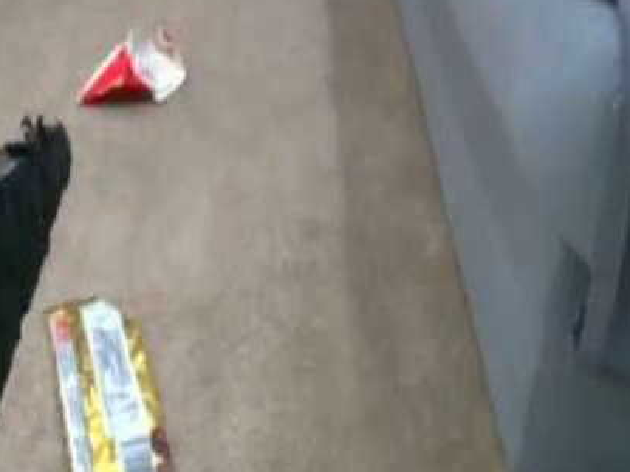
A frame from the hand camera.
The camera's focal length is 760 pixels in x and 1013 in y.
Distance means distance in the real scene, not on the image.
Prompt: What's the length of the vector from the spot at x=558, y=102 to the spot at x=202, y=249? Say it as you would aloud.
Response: seventeen inches

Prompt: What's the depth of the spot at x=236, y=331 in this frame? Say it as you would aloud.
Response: twenty-eight inches

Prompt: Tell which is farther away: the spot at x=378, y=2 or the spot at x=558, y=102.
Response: the spot at x=378, y=2

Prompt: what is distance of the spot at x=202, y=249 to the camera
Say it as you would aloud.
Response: thirty-one inches

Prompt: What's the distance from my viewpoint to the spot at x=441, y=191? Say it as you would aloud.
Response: thirty-four inches

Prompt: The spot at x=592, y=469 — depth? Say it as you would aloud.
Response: twenty-three inches

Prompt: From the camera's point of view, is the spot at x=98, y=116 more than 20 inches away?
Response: yes

